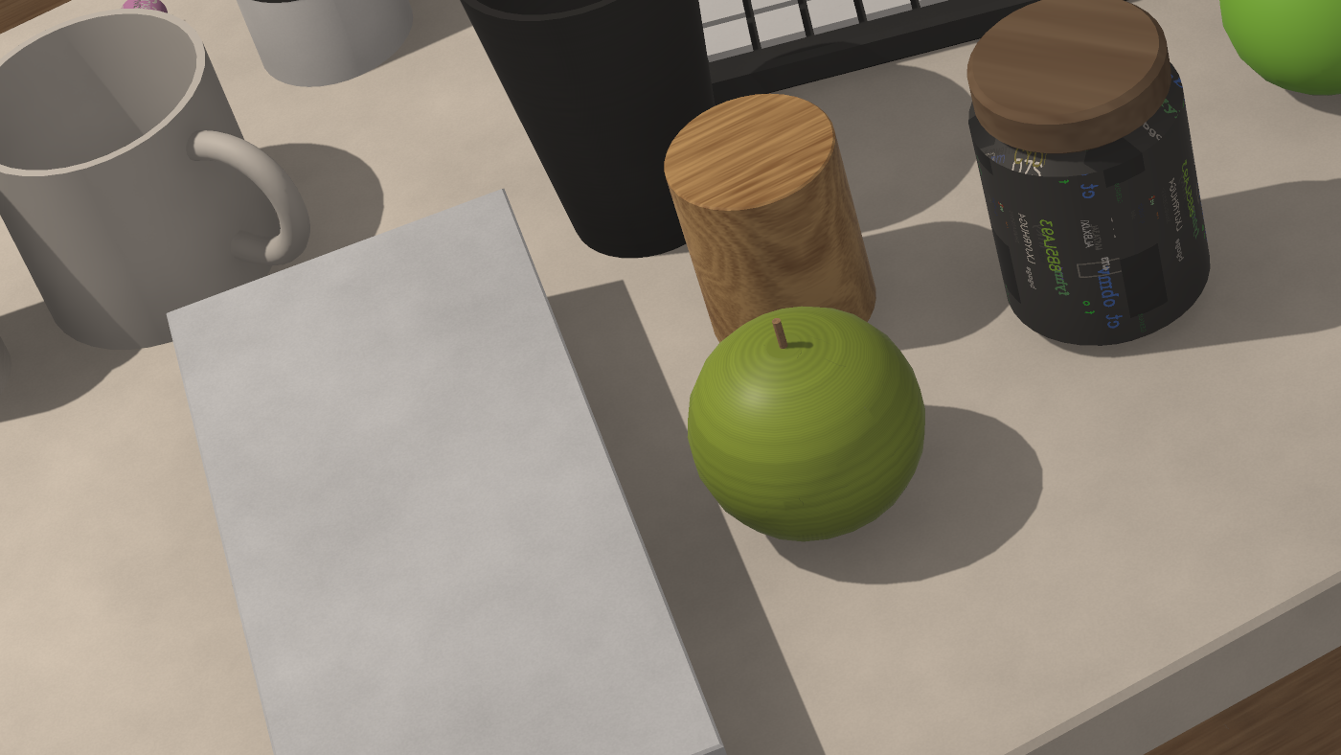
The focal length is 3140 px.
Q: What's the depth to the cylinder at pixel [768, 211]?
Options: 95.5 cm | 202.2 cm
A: 95.5 cm
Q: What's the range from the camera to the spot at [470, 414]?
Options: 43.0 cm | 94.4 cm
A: 94.4 cm
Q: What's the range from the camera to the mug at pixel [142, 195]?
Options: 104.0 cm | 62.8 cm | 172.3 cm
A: 104.0 cm
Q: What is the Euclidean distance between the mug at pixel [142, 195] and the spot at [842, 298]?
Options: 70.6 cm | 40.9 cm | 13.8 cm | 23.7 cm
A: 23.7 cm
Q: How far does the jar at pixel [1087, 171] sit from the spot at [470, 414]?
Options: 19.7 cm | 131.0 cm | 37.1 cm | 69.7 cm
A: 19.7 cm
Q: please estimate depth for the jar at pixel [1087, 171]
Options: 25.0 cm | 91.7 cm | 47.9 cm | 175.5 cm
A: 91.7 cm
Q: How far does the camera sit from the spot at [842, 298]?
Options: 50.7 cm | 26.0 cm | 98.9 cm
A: 98.9 cm
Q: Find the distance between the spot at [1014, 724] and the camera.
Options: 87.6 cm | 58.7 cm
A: 87.6 cm
